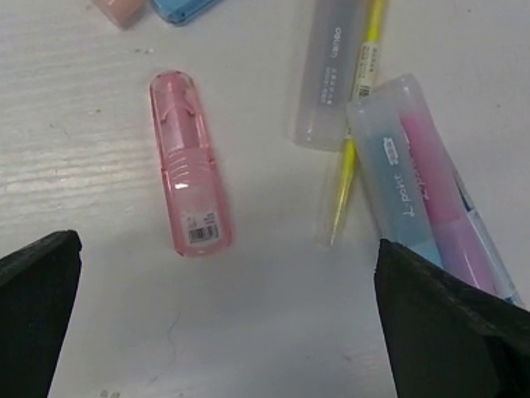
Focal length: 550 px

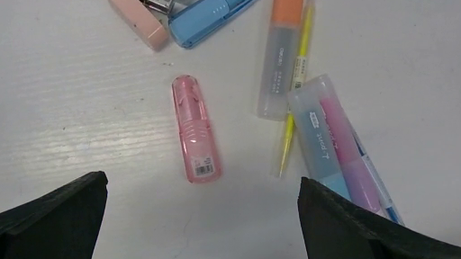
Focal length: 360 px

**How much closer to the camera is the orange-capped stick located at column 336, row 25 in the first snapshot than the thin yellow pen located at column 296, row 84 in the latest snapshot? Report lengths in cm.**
3.9 cm

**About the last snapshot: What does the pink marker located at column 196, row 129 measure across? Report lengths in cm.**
2.5 cm

